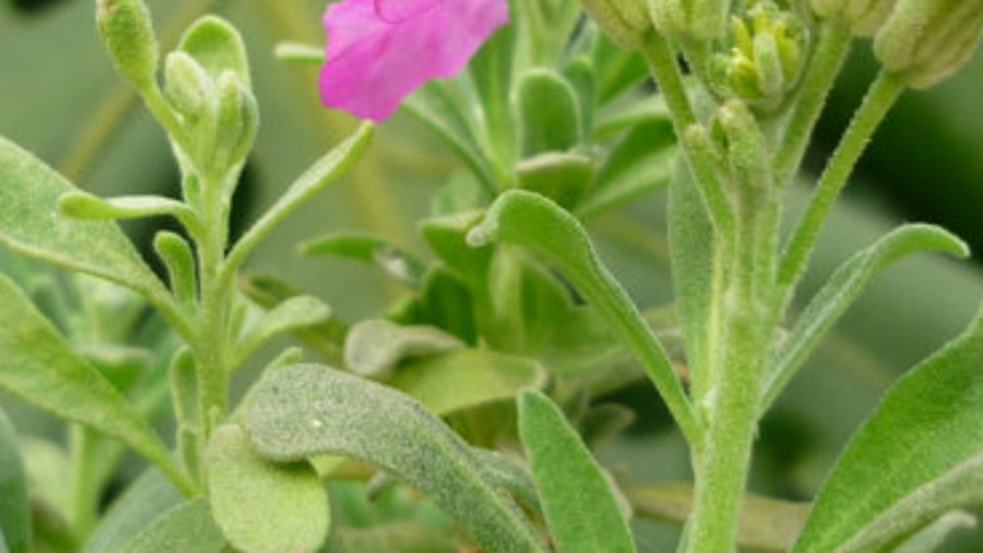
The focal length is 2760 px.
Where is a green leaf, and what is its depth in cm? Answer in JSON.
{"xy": [9, 201], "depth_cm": 19.9}
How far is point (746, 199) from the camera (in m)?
0.20
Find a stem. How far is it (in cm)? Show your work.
Position in the image: (837, 177)
Edges: (778, 287), (893, 73)
Apparent span = sqrt((893 - 778)**2 + (287 - 73)**2) = 243 px
Real span ~ 1.8 cm
Distance = focal length * real span / apparent span = 2760 * 1.8 / 243 = 20.4 cm
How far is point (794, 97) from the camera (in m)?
0.20
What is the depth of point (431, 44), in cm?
21.3
